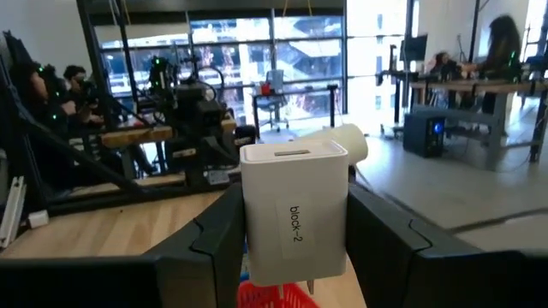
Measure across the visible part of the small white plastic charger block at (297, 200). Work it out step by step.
Real size ≈ 5.0 cm
Edge pixels: (293, 142), (304, 279)
Size in the image = √((304 − 293)² + (279 − 142)²) = 137 px
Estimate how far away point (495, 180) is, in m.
2.515
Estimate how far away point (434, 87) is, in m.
3.298
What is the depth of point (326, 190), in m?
0.093
